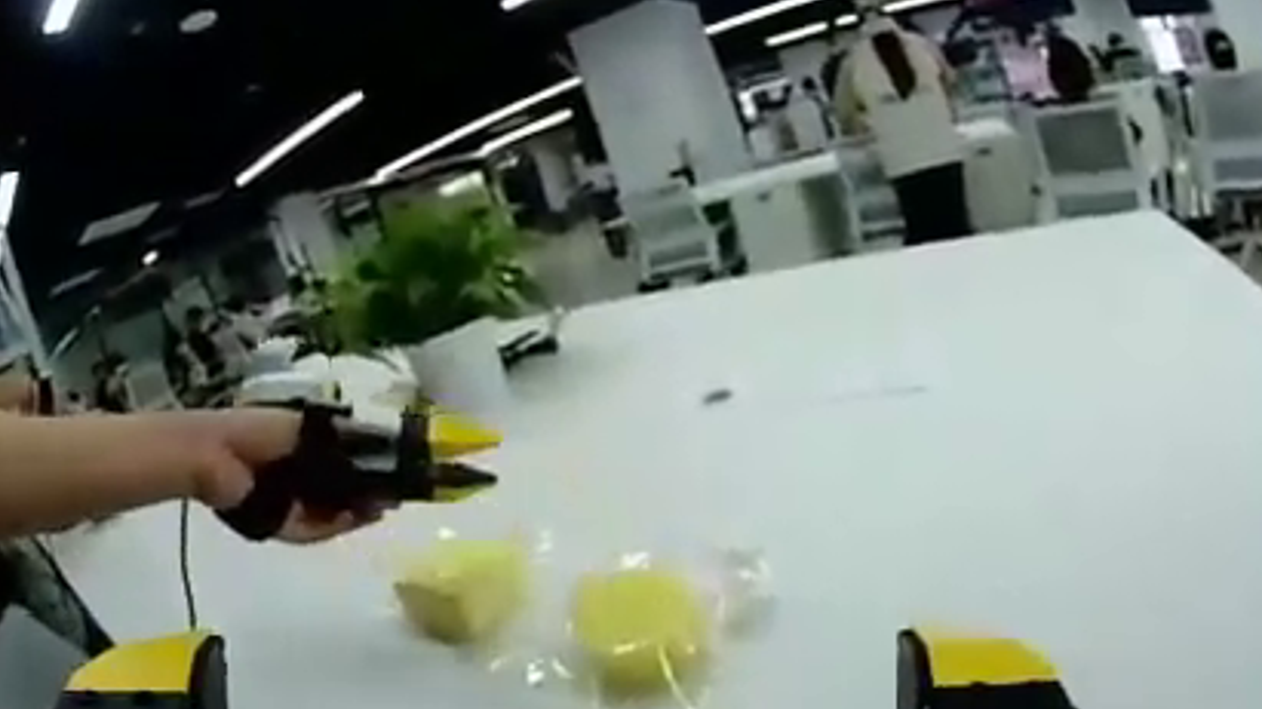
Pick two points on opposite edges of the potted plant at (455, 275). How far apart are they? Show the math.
Actual size ≈ 25.9 cm
Opposite edges: (408, 355), (495, 210)
Apparent size = sqrt((495 - 408)^2 + (355 - 210)^2) = 169 px
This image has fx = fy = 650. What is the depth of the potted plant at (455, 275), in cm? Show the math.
Distance from the camera = focal length * actual size / apparent size = 650 * 25.9 / 169 = 99.6 cm
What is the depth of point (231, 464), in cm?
36.6
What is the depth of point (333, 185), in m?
5.399
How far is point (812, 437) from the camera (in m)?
0.555
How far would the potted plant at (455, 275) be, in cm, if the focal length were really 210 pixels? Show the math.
Distance from the camera = focal length * actual size / apparent size = 210 * 25.9 / 169 = 32.2 cm
